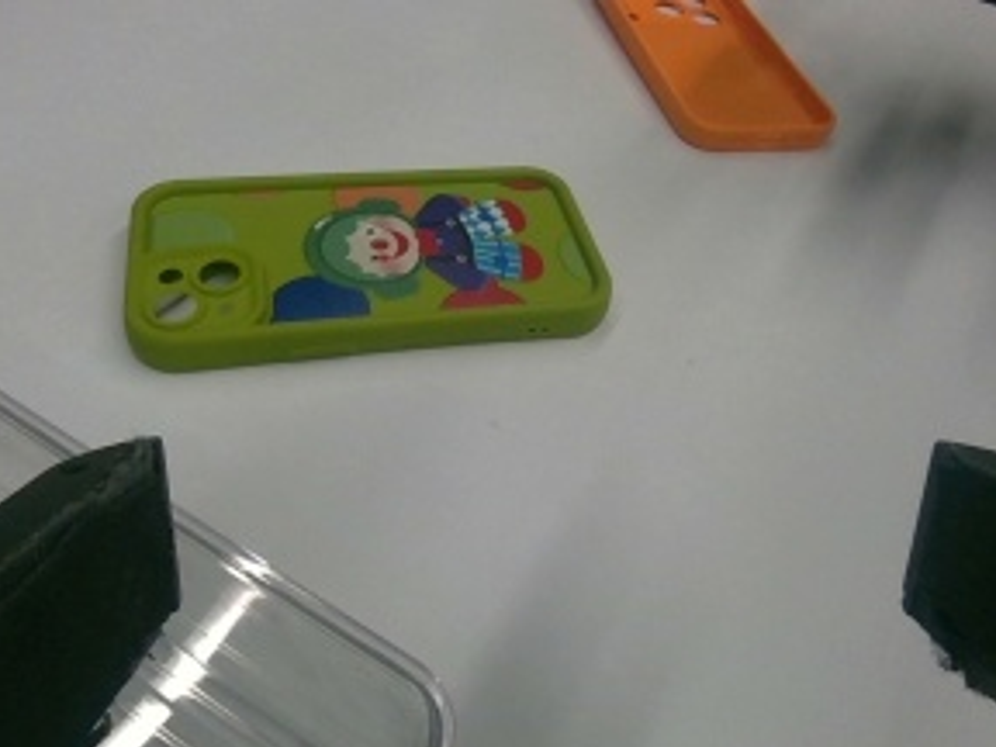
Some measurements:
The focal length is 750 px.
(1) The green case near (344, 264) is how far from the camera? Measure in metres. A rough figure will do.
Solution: 0.24 m
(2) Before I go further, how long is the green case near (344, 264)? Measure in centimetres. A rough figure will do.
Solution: 15 cm
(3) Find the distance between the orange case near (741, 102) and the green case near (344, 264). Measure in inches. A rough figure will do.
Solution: 9 in
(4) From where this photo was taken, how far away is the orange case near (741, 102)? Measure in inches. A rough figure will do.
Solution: 14 in
